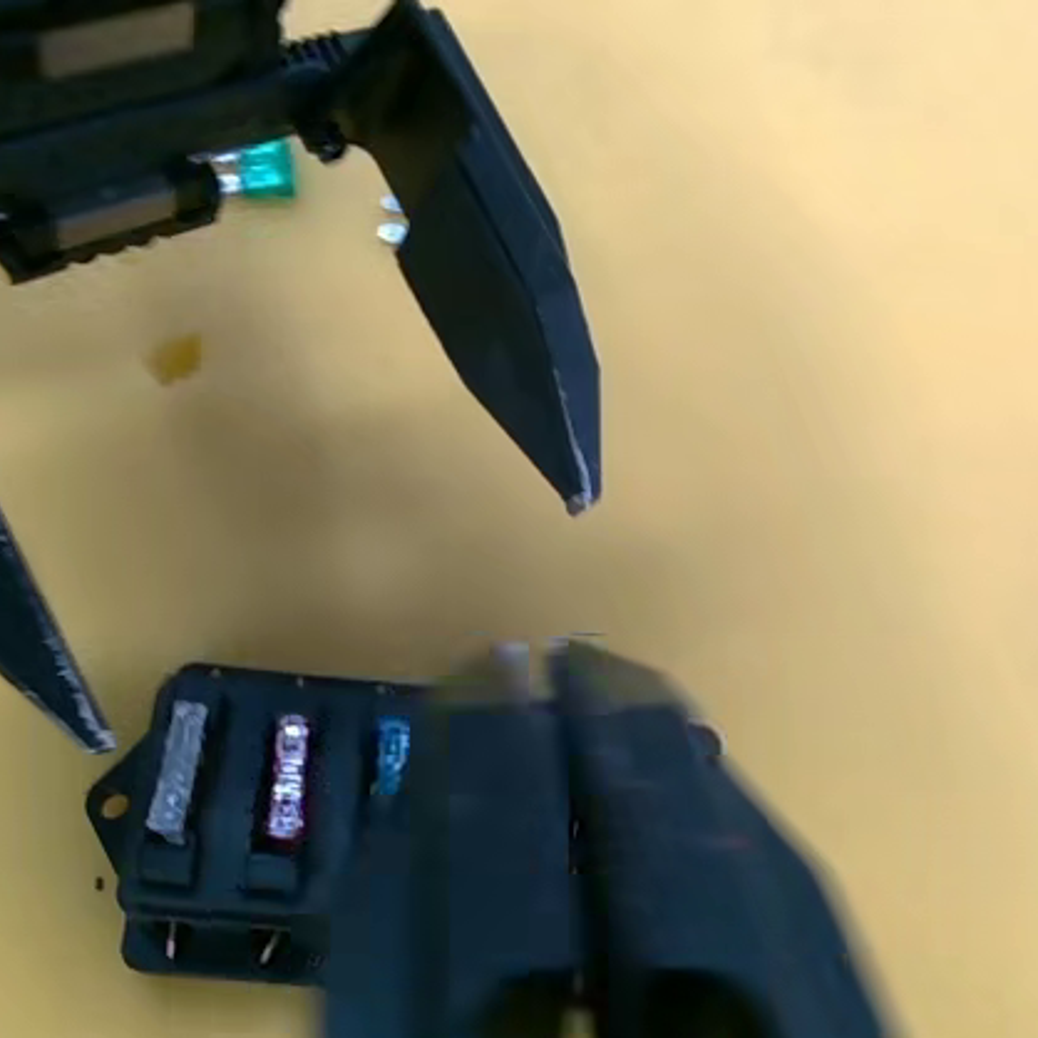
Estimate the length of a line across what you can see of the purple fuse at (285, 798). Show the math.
True span ≈ 2.0 cm
Edges: (283, 845), (291, 716)
Span in the image = sqrt((291 - 283)^2 + (845 - 716)^2) = 129 px
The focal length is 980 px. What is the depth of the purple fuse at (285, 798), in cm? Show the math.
Depth = focal length * true span / span in the image = 980 * 2.0 / 129 = 15.2 cm
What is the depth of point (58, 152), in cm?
12.9
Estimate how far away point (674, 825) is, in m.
0.066
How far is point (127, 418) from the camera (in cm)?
19.4
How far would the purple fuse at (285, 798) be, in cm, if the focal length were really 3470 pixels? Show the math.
Depth = focal length * true span / span in the image = 3470 * 2.0 / 129 = 53.8 cm
